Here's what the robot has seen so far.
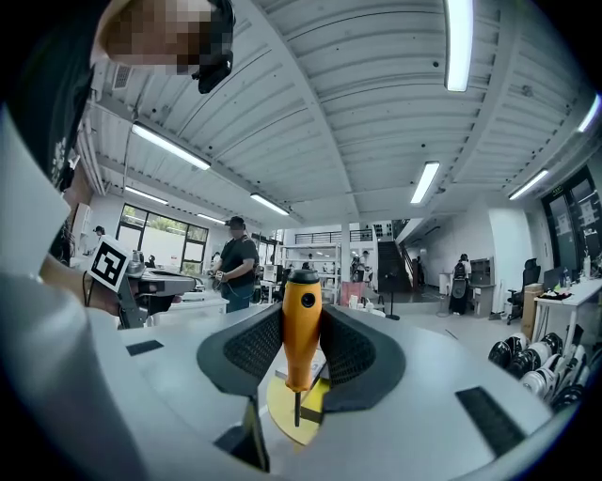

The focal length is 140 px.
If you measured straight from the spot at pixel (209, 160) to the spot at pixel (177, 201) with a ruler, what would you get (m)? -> Approximately 3.28 meters.
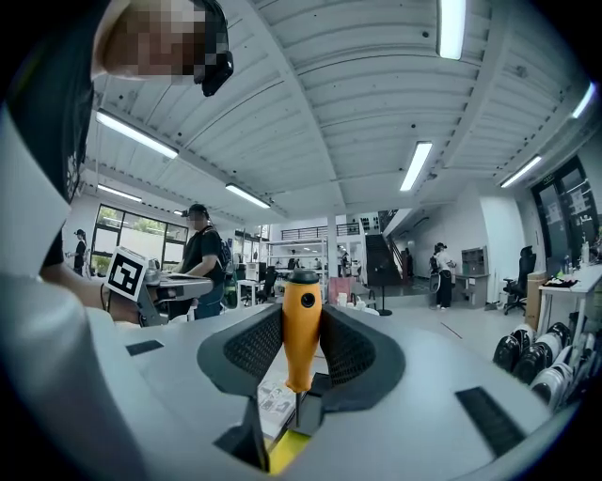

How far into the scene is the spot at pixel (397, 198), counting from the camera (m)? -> I'd estimate 3.49 meters.
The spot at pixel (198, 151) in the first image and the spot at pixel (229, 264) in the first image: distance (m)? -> Approximately 2.07 meters.
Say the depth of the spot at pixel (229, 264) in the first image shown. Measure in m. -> It's about 1.58 meters away.
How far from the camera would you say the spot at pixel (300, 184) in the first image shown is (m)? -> 3.02 meters or so.
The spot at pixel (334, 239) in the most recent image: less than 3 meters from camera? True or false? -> false
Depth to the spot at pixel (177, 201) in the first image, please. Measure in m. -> Close to 4.01 meters.
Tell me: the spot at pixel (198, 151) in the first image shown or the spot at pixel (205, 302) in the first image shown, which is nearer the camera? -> The spot at pixel (205, 302) in the first image shown is nearer the lens.
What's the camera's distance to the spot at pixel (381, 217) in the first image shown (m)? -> Close to 3.99 meters.
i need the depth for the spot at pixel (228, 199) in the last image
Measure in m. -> The camera is 3.89 meters from the spot at pixel (228, 199) in the last image.
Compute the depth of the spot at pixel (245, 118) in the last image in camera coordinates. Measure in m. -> Roughly 1.45 meters.
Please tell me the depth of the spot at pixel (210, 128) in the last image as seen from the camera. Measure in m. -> Looks like 1.50 meters.
